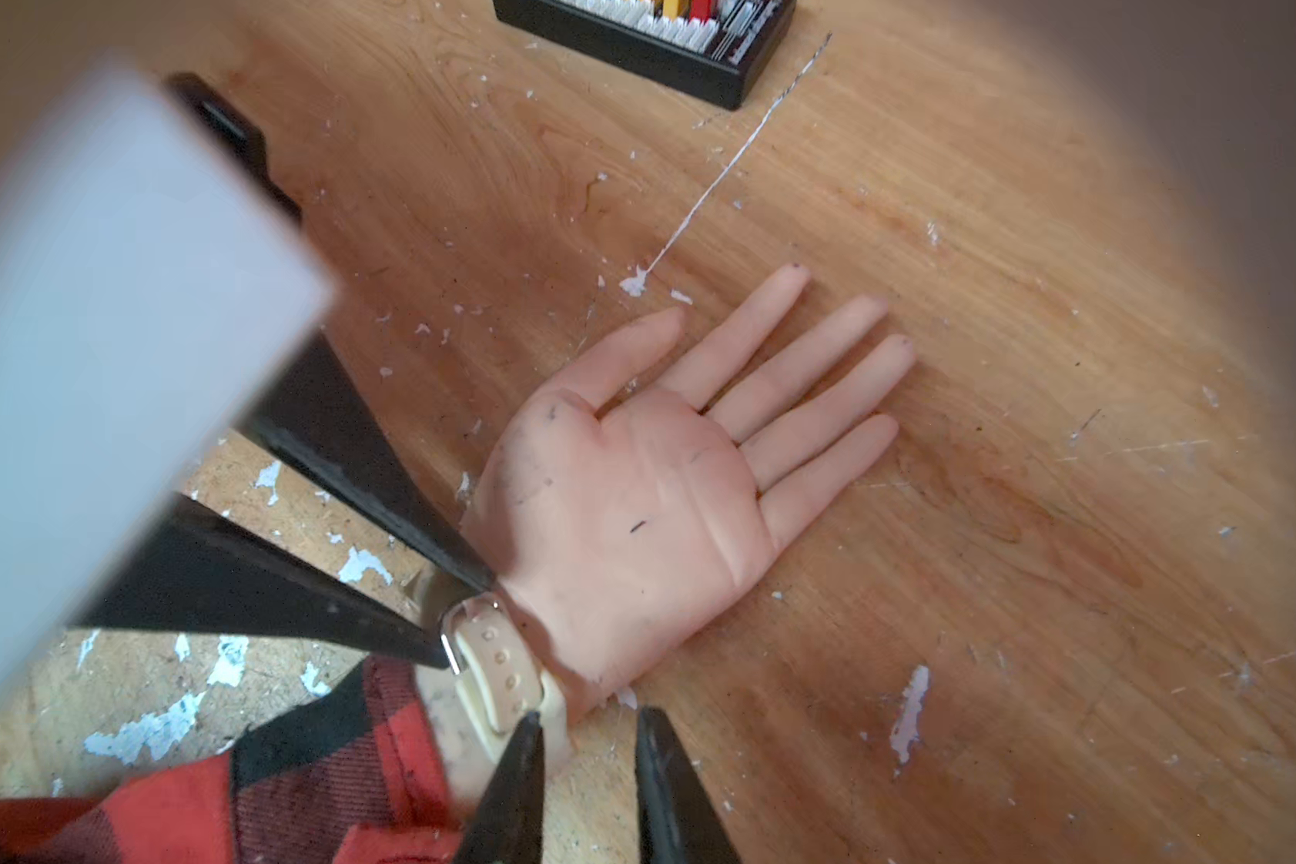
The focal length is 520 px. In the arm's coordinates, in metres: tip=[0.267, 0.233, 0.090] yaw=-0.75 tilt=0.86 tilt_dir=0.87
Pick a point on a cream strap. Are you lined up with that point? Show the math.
Cream strap: at (504, 684)
Spot straight below the gripper: (604, 715)
Offset right in the image: about -0.022 m
Offset up in the image: about 0.009 m
Image right, in the arm's axes = (cos(yaw), sin(yaw)) = (cos(-0.75), sin(-0.75)) = (0.732, -0.682)
Image up, in the arm's axes = (-sin(yaw), cos(yaw)) = (0.682, 0.732)
Move = offset right * image right + offset up * image up = -0.022 * (0.732, -0.682) + 0.009 * (0.682, 0.732) = (-0.010, 0.022) m
Goal = tip + move = (0.267, 0.233) + (-0.010, 0.022) = (0.257, 0.255) m
Distance to move = sqrt((-0.010)^2 + 0.022^2) = 0.024 m
Lined up (within 0.02 m)? 0.024 >= 0.02, so no
